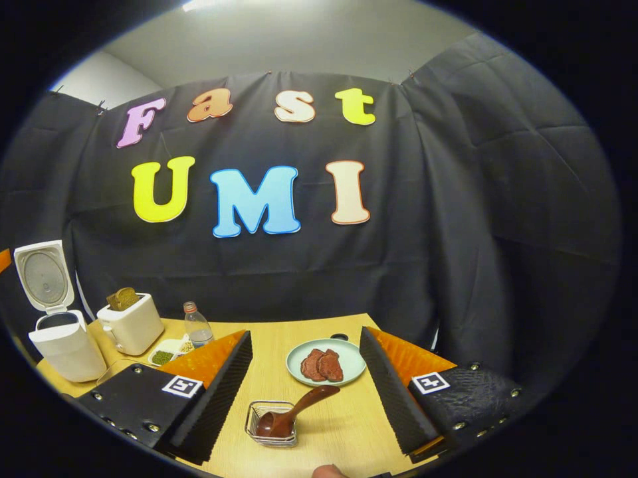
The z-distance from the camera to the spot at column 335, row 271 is 84.2 centimetres.
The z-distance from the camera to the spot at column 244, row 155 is 77.0 centimetres.
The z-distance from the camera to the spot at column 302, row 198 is 81.3 centimetres.
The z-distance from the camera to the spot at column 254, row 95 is 74.6 centimetres.
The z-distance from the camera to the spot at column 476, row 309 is 58.0 centimetres.
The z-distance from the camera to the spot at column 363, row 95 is 81.5 centimetres.
